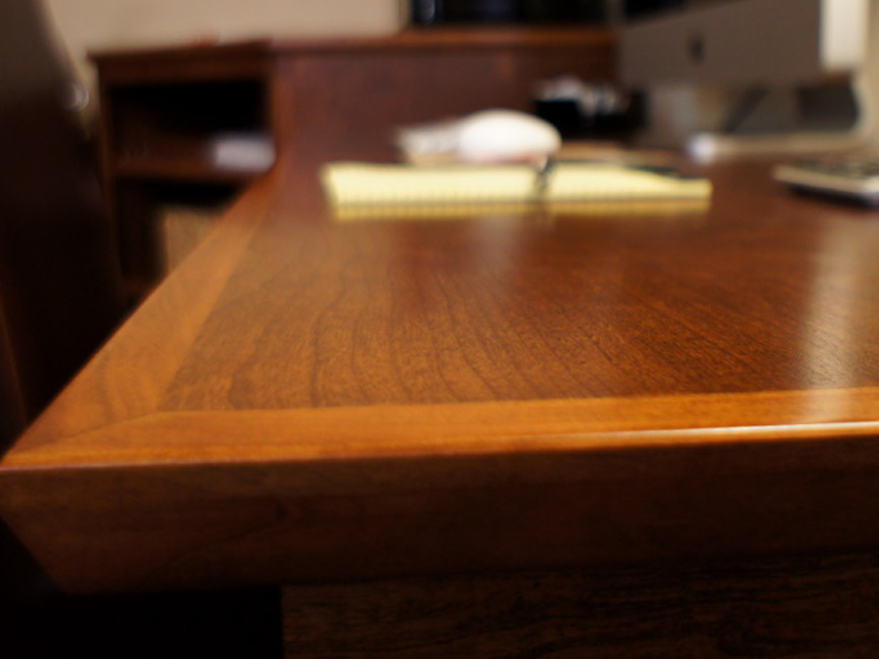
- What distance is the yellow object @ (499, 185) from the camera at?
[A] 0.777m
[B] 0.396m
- [A] 0.777m
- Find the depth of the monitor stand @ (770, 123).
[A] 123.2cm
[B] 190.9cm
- [A] 123.2cm
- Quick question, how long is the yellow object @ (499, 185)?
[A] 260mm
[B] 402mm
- [A] 260mm
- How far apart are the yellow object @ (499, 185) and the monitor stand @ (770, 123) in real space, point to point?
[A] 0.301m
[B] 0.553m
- [B] 0.553m
